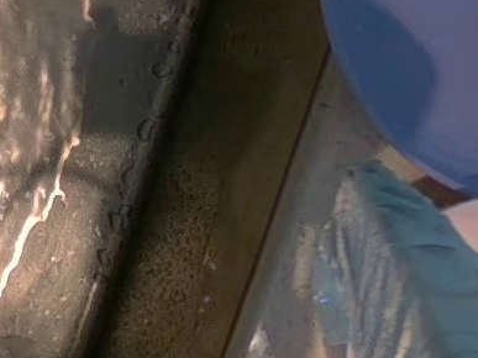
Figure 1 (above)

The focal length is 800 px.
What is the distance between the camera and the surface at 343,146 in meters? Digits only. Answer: 0.378
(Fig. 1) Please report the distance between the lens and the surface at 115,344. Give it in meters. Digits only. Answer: 0.520
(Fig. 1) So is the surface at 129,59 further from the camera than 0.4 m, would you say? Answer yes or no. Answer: yes
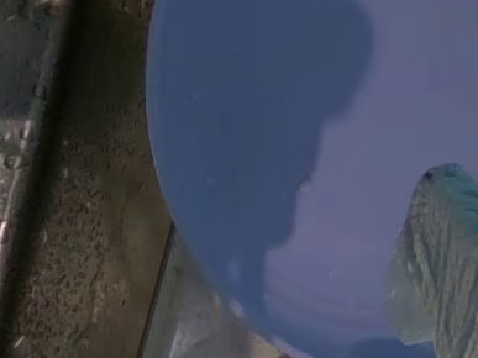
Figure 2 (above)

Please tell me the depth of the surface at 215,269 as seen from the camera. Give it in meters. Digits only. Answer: 0.264
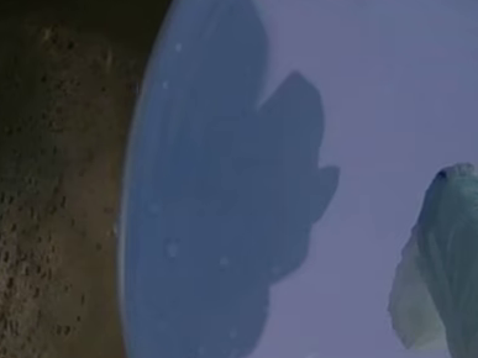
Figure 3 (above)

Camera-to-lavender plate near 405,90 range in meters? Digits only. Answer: 0.203
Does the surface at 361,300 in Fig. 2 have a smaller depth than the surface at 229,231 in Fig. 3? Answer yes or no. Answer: no
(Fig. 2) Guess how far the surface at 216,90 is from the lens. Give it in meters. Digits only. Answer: 0.260
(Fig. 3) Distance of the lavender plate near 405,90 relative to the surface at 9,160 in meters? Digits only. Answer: 0.157
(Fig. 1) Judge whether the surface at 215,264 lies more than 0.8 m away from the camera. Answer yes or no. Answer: no
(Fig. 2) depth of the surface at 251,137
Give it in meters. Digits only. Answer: 0.272
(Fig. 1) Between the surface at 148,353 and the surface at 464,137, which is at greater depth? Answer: surface at 148,353
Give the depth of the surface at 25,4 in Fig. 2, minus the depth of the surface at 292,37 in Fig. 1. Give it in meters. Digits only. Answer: 0.062
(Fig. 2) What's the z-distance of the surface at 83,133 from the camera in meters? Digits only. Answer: 0.415
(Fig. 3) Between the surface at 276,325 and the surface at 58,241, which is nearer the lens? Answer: surface at 276,325
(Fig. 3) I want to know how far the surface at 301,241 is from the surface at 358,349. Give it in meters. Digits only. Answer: 0.036
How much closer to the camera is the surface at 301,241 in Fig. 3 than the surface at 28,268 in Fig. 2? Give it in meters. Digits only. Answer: 0.254
